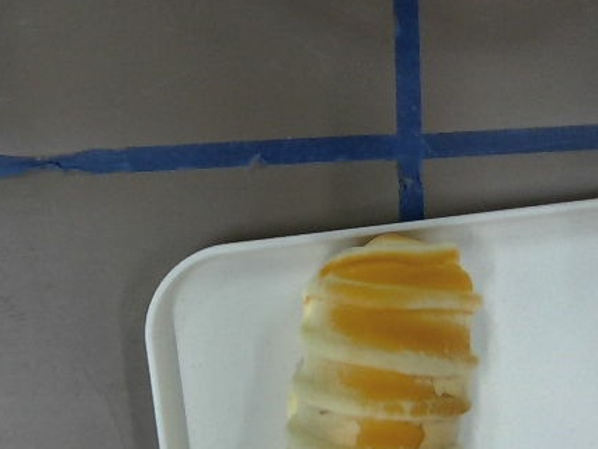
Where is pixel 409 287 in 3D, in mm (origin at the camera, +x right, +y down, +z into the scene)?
(38, 22, 226)

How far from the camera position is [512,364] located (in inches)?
10.56

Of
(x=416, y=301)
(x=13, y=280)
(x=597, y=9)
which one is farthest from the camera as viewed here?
(x=597, y=9)

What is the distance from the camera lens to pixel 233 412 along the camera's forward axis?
0.254 metres

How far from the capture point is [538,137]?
0.267 m

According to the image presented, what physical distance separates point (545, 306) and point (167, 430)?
15.9cm

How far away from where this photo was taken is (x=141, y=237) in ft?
0.818

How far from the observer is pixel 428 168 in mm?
262

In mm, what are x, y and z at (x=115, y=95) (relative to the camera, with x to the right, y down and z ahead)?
(-70, -49, 246)

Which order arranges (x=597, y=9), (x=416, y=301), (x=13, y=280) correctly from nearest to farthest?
1. (x=416, y=301)
2. (x=13, y=280)
3. (x=597, y=9)

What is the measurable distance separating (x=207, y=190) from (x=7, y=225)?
0.258 ft

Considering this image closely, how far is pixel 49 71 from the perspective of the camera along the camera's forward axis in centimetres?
24.3

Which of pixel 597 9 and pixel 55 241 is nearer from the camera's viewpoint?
pixel 55 241

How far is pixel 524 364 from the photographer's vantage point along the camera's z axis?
0.882ft

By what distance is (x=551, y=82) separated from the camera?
26.6cm

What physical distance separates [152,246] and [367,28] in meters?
0.118

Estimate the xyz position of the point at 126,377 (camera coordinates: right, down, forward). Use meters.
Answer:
(-0.069, 0.061, 0.251)

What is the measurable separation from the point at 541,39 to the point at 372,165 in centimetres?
8.1

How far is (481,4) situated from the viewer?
262 millimetres

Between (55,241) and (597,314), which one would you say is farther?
(597,314)

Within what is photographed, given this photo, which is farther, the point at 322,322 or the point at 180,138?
the point at 180,138

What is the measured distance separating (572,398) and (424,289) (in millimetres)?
96

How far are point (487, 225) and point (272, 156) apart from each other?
8.9cm
